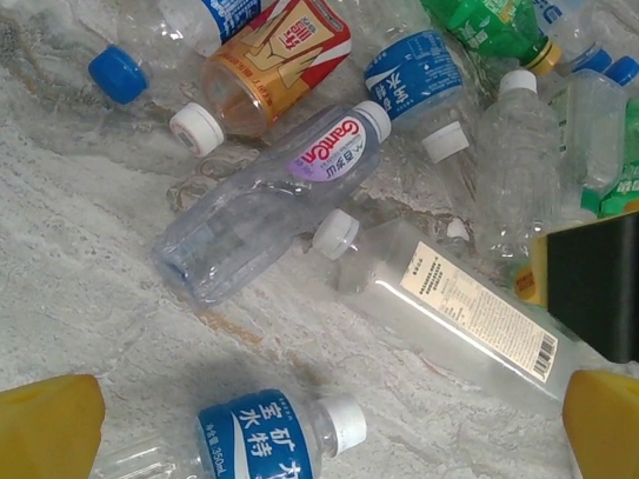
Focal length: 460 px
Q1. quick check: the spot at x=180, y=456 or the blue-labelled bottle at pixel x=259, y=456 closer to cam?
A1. The blue-labelled bottle at pixel x=259, y=456.

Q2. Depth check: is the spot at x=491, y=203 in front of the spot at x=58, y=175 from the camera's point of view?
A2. No.

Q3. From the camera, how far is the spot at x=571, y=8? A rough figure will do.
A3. 0.41 meters.

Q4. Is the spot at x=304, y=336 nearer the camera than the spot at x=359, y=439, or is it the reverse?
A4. The spot at x=359, y=439.

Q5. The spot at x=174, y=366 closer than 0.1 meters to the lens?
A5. No.

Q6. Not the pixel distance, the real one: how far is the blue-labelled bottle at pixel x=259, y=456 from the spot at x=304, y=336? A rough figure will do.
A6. 0.10 meters.

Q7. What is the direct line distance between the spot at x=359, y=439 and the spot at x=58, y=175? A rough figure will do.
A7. 0.24 meters.

